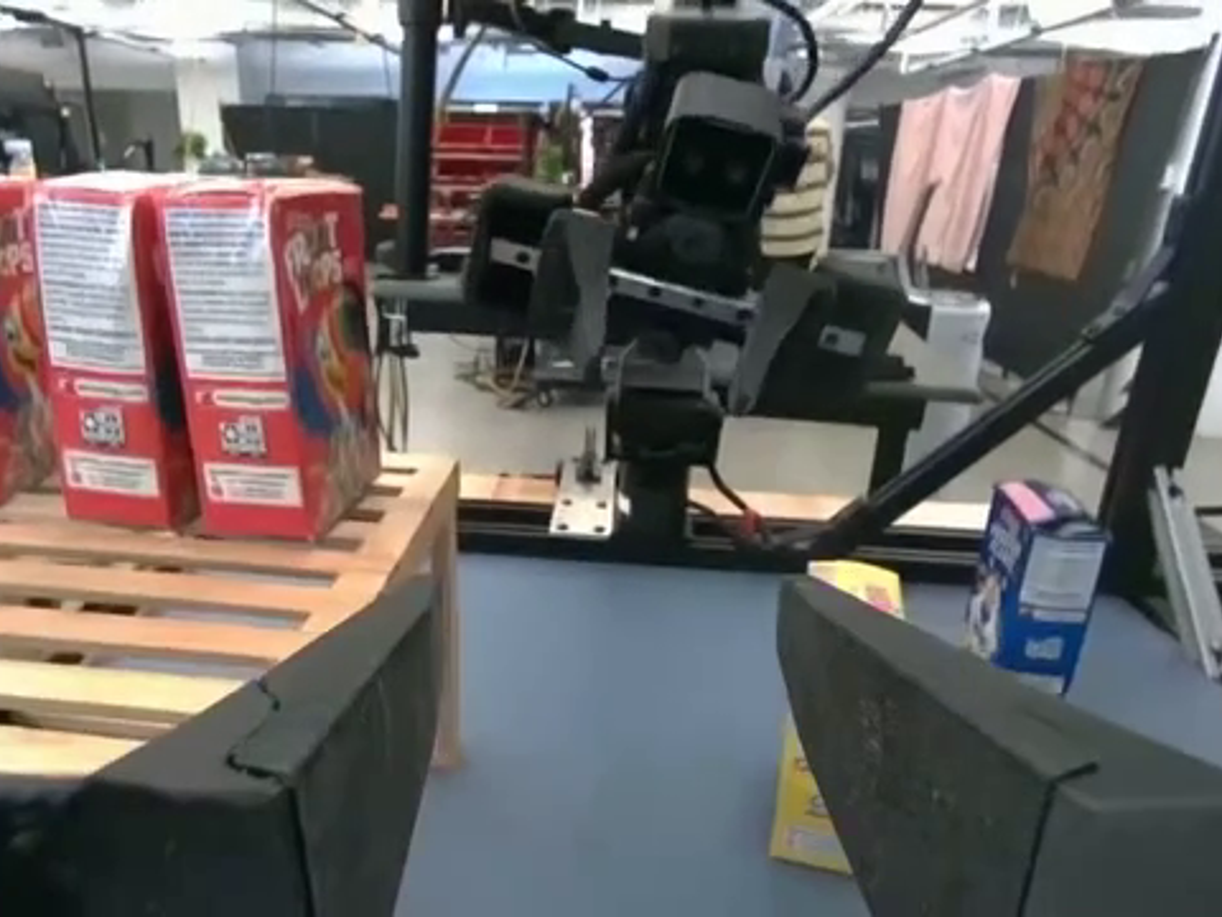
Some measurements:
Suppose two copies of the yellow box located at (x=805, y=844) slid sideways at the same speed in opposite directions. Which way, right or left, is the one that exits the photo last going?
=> left
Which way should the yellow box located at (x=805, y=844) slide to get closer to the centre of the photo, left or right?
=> left
